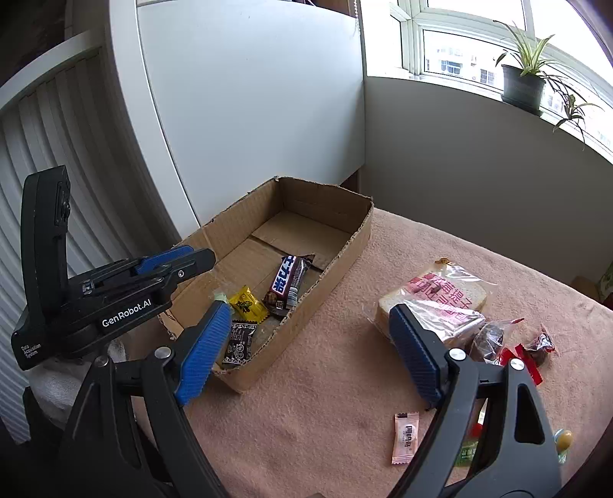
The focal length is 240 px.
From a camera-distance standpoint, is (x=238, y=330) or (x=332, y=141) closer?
(x=238, y=330)

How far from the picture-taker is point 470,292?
18.6cm

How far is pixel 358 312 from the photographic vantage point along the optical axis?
0.243 metres

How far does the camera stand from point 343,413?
0.164 meters

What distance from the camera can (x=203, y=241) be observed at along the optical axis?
28.6cm

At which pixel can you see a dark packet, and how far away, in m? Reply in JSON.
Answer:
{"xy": [240, 341], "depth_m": 0.211}

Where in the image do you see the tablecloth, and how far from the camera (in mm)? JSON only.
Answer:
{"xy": [345, 383], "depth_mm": 186}

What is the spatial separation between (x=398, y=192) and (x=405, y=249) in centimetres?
55.2

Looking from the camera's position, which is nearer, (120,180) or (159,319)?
(159,319)

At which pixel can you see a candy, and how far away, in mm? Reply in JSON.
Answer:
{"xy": [247, 305], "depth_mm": 241}

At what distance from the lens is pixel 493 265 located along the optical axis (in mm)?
256

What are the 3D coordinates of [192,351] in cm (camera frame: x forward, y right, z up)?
(7.3, -4.2, -4.0)

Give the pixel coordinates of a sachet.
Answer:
[405,438]

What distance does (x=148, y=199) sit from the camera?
13.78 inches

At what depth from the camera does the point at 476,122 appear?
0.475m

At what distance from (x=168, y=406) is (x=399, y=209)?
0.880 meters

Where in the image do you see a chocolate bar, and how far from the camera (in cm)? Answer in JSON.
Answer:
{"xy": [286, 282], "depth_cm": 25.4}

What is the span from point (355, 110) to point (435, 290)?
0.616 metres

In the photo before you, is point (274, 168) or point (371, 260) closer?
point (371, 260)

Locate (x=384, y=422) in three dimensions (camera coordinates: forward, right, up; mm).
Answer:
(152, 66, -156)

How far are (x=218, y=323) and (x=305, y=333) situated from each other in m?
0.151

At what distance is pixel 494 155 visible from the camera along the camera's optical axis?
0.493 m

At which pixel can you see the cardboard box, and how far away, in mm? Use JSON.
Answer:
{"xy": [337, 264], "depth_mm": 227}
